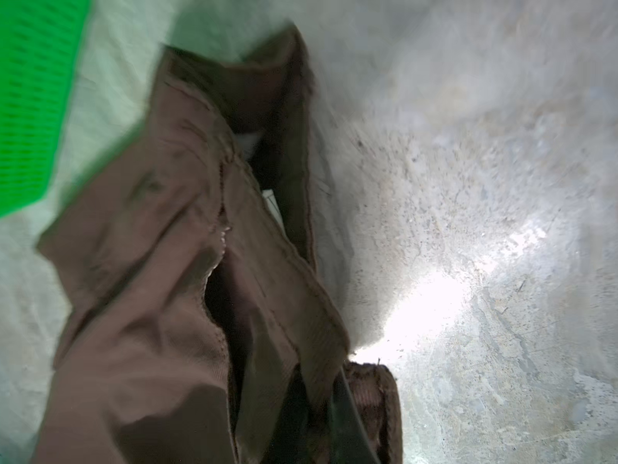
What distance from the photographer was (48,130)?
0.206m

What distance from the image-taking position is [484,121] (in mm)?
135

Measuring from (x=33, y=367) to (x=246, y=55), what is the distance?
0.515m

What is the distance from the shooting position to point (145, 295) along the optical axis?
0.739 ft

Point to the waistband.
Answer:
(297, 306)

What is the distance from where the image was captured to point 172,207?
0.200 meters

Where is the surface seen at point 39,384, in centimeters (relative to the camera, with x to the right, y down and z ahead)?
(-40.3, 21.2, 40.4)

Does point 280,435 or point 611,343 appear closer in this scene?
point 280,435

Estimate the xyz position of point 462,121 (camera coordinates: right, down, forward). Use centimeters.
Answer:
(8.3, -5.6, 13.8)

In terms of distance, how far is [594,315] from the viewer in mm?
148

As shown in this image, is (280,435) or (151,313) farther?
(151,313)

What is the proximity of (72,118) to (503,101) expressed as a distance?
0.309 m

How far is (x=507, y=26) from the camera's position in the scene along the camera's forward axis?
4.74 inches

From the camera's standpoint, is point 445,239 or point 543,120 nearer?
point 543,120

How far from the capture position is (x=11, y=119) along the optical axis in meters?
0.176

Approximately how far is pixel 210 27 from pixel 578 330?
28.5 cm

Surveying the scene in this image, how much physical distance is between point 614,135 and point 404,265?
118 millimetres

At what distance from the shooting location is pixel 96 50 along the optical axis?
7.53 inches
